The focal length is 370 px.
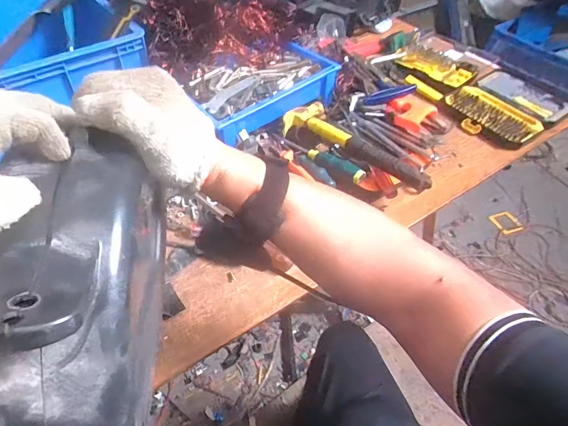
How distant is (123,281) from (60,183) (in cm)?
7.4

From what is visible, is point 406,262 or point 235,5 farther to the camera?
point 235,5

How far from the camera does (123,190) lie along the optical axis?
0.245m

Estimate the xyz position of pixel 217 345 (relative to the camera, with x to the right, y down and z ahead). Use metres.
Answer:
(-0.090, 0.177, 0.490)

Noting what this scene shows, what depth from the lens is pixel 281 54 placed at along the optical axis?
803 mm

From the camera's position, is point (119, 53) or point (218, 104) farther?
point (218, 104)

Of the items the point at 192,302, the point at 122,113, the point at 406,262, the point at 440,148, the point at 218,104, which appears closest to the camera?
the point at 122,113

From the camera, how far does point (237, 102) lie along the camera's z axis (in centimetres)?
69.9

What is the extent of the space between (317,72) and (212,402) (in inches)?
37.43

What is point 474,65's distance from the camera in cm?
93.8

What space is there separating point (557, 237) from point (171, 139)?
2.067m

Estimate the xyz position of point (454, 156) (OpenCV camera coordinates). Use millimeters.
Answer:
(334, -112, 774)

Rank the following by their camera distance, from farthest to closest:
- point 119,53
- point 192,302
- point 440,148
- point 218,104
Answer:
point 440,148 > point 218,104 > point 119,53 > point 192,302

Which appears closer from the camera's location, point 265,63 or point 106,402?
point 106,402

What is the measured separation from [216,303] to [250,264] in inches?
7.76

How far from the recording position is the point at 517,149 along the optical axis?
80.6cm

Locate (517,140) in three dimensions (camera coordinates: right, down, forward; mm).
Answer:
(473, -147, 810)

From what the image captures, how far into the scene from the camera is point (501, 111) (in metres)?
0.837

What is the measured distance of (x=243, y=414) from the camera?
1.085 metres

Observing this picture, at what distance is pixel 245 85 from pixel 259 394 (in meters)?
0.900

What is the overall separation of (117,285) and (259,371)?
107.4 centimetres

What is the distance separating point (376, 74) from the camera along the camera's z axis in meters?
0.867

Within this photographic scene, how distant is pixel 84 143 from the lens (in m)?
0.240
